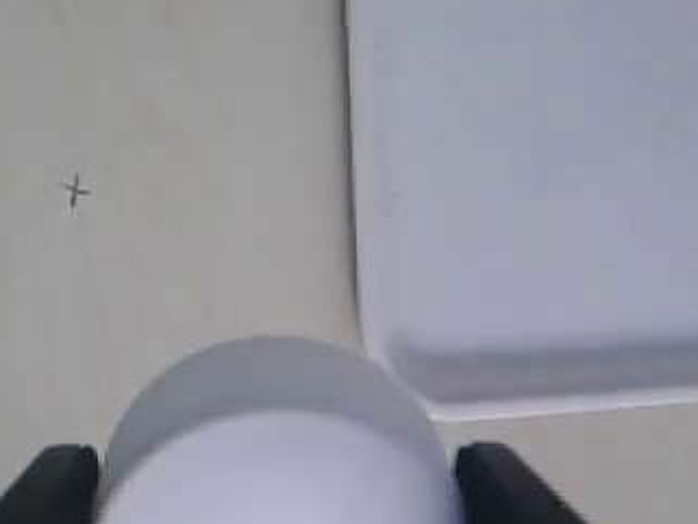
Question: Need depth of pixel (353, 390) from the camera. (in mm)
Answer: 106 mm

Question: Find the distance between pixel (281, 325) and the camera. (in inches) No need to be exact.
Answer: 14 in

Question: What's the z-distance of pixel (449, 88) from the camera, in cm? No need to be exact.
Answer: 36 cm

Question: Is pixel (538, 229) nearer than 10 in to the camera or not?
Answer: no

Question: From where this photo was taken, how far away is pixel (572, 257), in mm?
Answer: 372 mm

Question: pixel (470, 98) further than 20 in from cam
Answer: no

